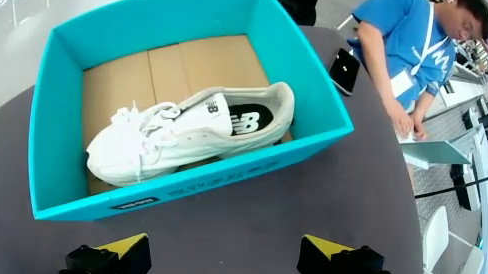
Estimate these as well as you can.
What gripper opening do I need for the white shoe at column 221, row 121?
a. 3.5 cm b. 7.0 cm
b. 7.0 cm
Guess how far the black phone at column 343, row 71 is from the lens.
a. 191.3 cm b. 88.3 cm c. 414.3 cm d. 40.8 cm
d. 40.8 cm
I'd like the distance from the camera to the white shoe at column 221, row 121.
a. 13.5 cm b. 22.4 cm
b. 22.4 cm
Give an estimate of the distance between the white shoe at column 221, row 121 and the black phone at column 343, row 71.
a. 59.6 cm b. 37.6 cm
b. 37.6 cm
